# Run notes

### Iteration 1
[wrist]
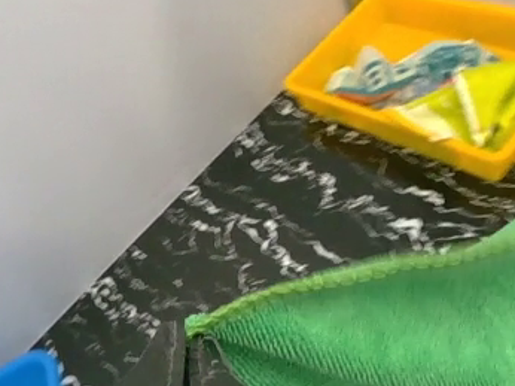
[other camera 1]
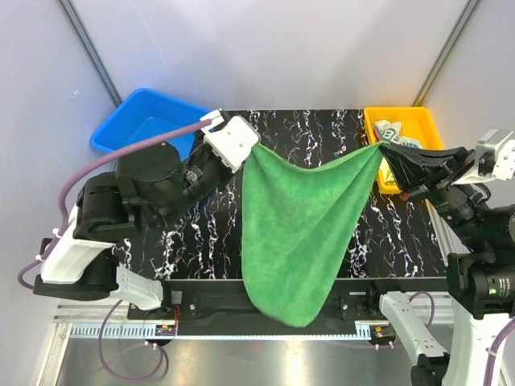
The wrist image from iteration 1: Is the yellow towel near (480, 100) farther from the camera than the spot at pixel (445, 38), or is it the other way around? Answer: The spot at pixel (445, 38) is the farther one.

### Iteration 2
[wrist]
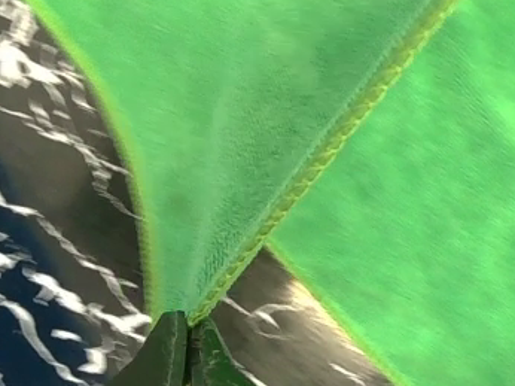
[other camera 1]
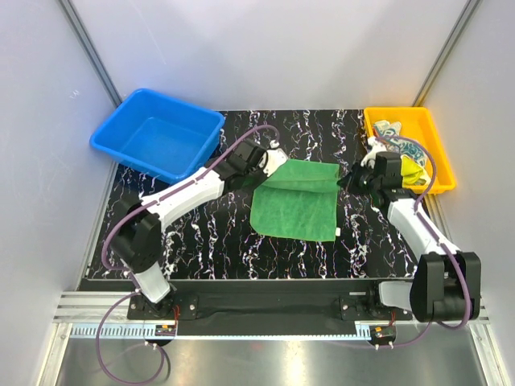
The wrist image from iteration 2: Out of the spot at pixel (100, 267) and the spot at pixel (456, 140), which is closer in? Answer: The spot at pixel (456, 140).
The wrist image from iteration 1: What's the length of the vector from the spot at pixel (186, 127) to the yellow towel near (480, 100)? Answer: 41.9 cm or so.

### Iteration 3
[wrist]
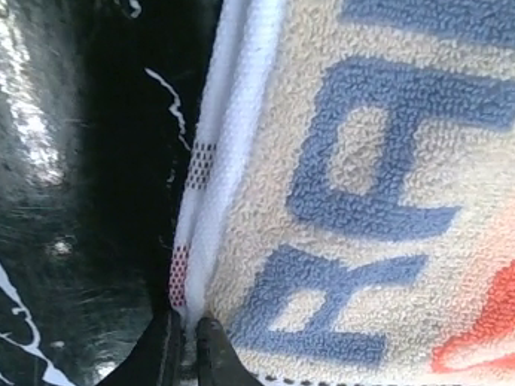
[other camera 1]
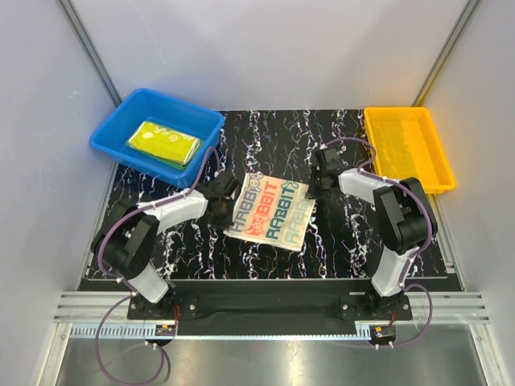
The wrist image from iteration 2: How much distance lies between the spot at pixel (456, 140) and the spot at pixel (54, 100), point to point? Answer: The distance is about 17.9 cm.
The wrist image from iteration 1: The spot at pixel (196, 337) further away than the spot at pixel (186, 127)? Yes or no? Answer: no
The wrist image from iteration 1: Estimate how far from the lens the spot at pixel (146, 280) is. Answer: About 87.3 cm.
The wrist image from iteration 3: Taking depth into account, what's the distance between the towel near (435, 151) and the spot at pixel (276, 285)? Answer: Straight line: 4.7 cm.
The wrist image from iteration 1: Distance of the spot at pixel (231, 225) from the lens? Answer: The spot at pixel (231, 225) sits about 88.5 cm away.
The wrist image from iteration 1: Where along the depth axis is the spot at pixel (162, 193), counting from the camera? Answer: Somewhere near 94.4 cm.
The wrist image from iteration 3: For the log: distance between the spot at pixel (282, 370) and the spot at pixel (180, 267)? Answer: About 4.2 cm apart.
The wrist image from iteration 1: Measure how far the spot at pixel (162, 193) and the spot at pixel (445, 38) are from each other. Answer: Somewhere around 51.1 cm.
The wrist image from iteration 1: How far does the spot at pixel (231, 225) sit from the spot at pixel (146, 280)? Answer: Somewhere around 15.5 cm.
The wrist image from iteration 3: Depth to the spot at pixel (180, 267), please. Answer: I'd say 13.9 cm.
